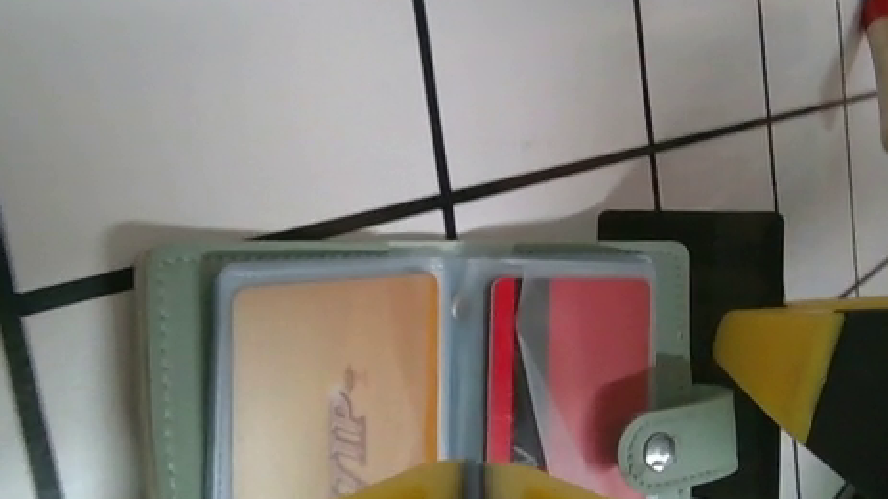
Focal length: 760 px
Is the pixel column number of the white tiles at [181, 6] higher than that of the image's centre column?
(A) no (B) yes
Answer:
(A)
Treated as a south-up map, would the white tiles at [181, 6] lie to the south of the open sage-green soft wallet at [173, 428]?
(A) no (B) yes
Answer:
(B)
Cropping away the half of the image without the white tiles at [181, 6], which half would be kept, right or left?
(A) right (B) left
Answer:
(B)
